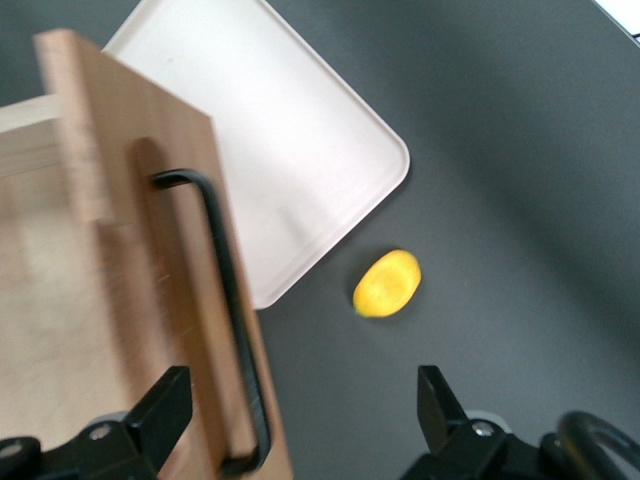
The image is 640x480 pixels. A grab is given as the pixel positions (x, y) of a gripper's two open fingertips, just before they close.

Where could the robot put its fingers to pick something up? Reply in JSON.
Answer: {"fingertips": [[363, 260], [410, 306]]}

